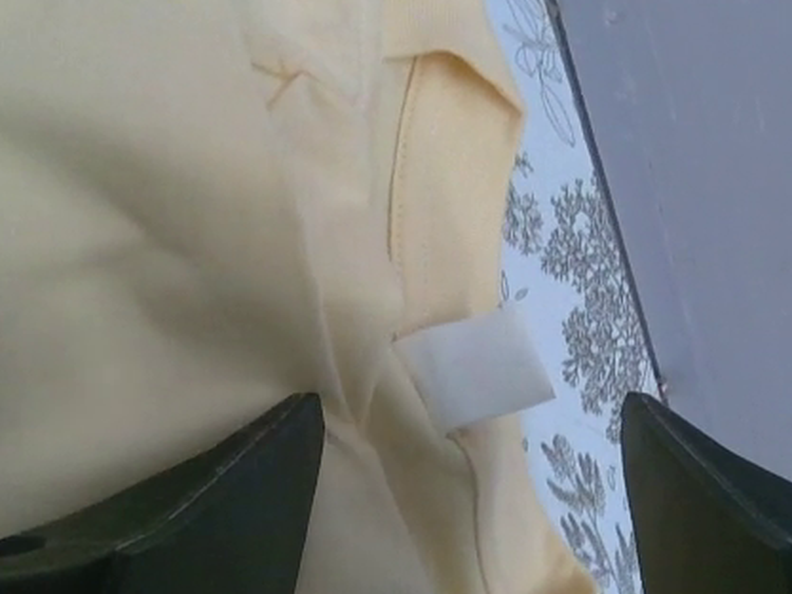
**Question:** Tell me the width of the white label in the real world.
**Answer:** 24 mm

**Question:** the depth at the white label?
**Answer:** 184 mm

